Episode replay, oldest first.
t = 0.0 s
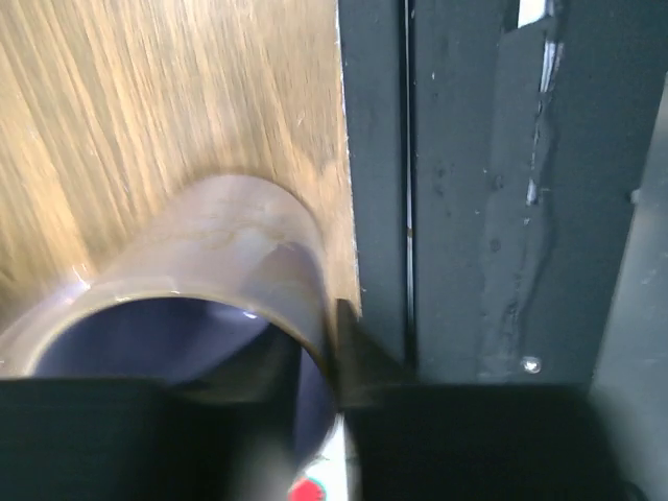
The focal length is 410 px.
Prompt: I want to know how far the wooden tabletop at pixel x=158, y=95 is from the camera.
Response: Somewhere near 18.4 centimeters.

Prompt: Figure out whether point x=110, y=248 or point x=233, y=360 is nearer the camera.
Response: The closer one is point x=233, y=360.

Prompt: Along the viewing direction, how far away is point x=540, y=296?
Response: It's about 24.7 centimeters away.

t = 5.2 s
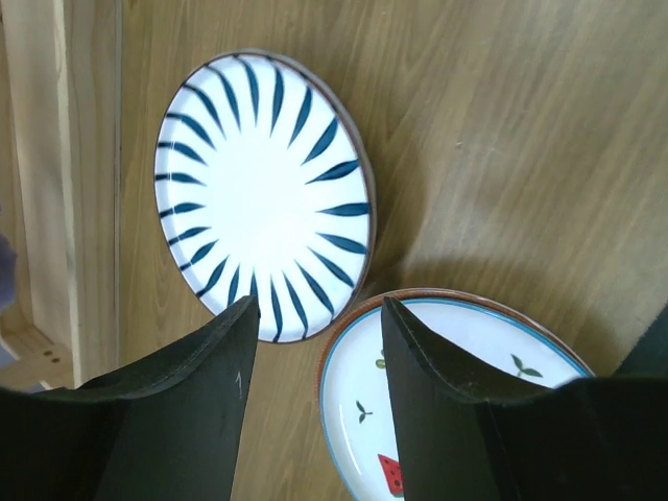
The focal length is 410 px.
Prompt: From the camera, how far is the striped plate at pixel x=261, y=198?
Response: It's 29.5 centimeters away.

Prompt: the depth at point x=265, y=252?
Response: Point x=265, y=252 sits about 30.4 centimeters away.

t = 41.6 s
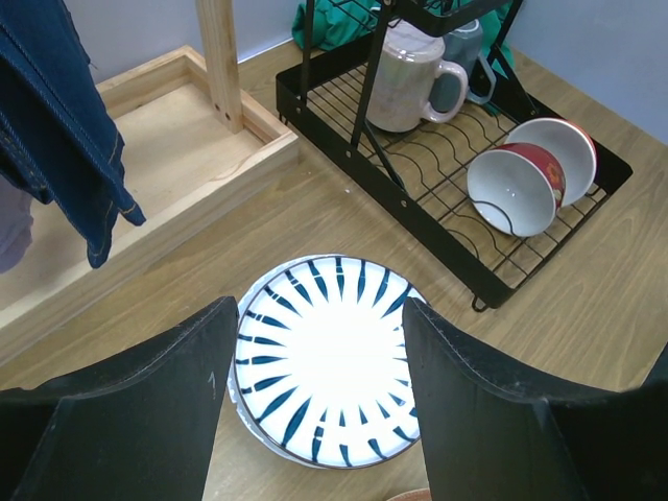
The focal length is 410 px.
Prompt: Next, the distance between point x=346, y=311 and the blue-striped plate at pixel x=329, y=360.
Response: Around 5.3 centimeters, point to point.

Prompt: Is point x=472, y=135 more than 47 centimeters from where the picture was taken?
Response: yes

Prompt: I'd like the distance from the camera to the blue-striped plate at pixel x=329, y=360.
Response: Roughly 39.0 centimeters from the viewpoint.

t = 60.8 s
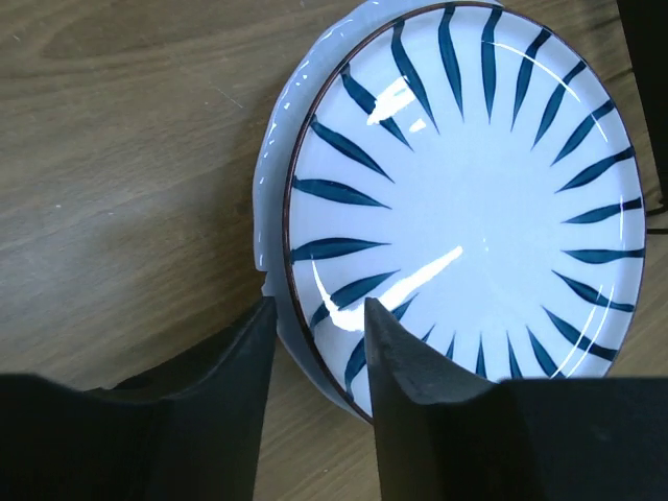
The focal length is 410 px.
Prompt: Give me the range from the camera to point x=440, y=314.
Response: Estimated at 18.8 centimeters.

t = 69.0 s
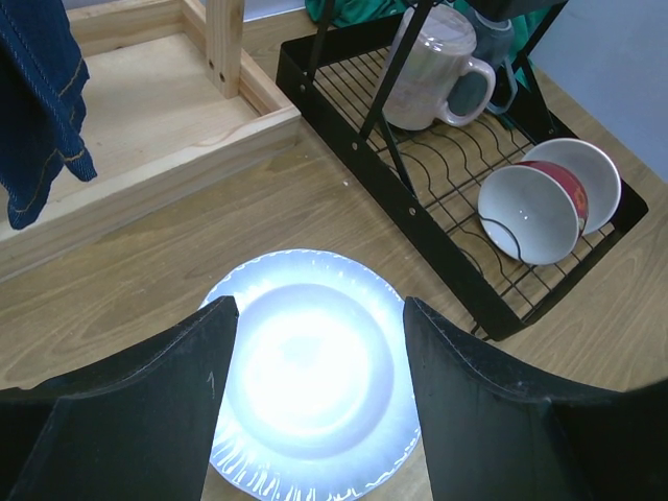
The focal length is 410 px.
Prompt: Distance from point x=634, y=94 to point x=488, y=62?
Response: ~35.2 centimeters

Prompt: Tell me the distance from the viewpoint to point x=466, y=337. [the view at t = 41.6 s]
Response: Somewhere near 10.3 centimeters.

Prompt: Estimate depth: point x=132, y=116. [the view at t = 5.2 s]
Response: Maybe 40.7 centimeters.

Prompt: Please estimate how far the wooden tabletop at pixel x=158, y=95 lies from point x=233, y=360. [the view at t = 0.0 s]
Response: They're about 14.6 centimeters apart.

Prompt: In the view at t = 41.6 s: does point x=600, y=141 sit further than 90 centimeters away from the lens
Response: no

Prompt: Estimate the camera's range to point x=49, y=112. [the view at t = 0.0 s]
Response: Looks like 18.3 centimeters.

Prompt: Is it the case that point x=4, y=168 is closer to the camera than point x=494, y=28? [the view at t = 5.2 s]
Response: no

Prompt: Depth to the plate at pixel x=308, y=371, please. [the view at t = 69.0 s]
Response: That's 34.7 centimeters.

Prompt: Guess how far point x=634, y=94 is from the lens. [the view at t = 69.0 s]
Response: Looks like 66.2 centimeters.

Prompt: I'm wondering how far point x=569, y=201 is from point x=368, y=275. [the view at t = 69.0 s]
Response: Just about 20.4 centimeters.

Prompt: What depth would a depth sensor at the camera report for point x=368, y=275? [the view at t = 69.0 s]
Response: It's roughly 38.1 centimeters from the lens.

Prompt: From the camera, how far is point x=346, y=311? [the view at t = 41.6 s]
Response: About 41.7 centimeters from the camera.

